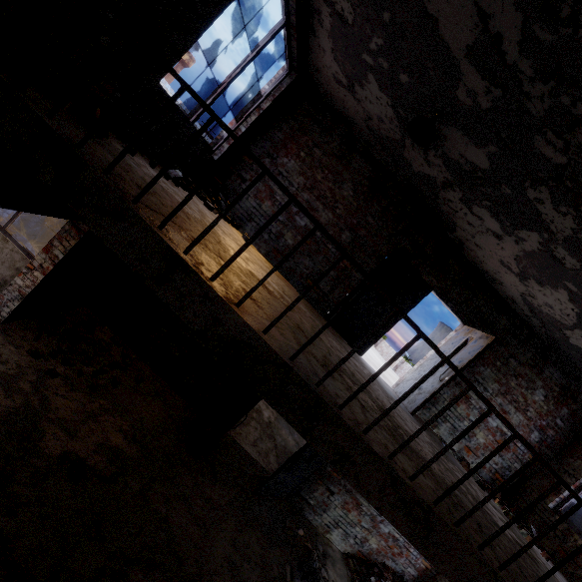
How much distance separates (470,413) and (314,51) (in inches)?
319

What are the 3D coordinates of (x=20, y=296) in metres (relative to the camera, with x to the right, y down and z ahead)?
(-4.13, 0.09, 5.01)

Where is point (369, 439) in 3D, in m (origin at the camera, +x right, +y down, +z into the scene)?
(0.59, 1.10, 2.33)

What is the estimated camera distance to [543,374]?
7.12m

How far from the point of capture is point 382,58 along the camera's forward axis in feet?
14.0

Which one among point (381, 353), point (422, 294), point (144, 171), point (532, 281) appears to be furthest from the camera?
point (381, 353)

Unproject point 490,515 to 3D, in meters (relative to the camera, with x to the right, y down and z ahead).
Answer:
(2.69, 3.02, 4.19)

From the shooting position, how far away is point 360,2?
3.85 meters

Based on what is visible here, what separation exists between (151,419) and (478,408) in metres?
7.07

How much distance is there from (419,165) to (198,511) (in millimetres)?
6957

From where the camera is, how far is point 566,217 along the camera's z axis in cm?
378

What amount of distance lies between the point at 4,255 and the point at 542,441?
38.0 feet

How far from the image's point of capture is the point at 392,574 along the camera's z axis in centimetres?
732

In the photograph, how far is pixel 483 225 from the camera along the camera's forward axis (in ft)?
17.7

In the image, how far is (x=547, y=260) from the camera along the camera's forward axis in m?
4.70

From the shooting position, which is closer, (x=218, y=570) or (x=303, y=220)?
(x=218, y=570)

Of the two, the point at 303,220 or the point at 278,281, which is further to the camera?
the point at 303,220

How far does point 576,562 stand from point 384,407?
5514 millimetres

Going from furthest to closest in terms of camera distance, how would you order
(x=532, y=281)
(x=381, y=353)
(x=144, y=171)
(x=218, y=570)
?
(x=381, y=353), (x=532, y=281), (x=218, y=570), (x=144, y=171)

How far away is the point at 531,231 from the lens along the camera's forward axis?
449 cm

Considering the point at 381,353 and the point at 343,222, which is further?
the point at 381,353

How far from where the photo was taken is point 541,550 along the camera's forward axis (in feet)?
19.0

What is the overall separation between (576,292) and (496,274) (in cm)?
171
